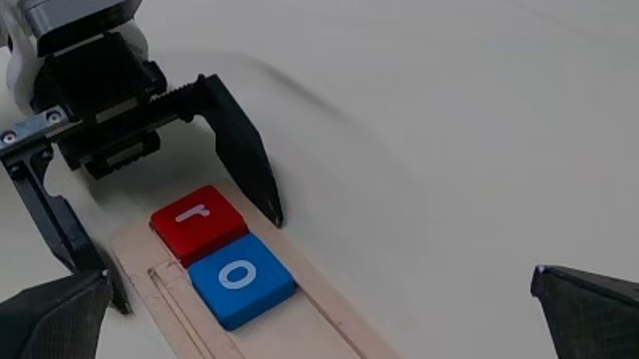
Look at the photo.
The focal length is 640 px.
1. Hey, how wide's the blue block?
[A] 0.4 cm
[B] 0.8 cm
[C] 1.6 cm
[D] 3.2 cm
D
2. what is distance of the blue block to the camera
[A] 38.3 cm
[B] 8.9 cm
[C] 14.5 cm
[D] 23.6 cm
D
